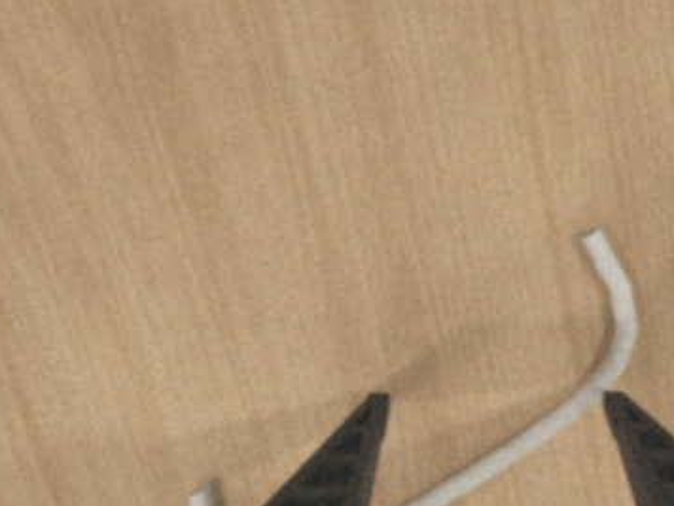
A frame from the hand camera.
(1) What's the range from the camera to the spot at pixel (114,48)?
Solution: 18.9 centimeters
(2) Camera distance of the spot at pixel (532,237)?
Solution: 18.2 centimeters
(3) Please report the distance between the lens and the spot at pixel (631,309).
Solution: 17.5 centimeters
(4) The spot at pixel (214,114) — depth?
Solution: 18.8 centimeters
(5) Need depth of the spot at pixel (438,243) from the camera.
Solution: 18.6 centimeters
